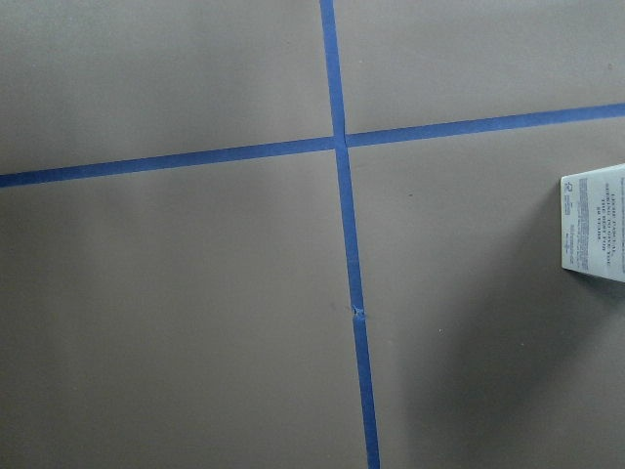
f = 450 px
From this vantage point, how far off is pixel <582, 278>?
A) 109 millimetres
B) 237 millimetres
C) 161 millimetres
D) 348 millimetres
D
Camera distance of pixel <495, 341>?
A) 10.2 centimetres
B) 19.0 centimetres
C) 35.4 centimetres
C
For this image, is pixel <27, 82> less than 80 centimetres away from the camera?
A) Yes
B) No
A
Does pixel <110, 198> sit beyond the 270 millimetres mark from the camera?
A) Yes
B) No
A
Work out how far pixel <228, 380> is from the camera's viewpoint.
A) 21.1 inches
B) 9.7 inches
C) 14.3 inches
C
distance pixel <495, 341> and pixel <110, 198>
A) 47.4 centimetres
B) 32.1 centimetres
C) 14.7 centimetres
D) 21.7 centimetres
B
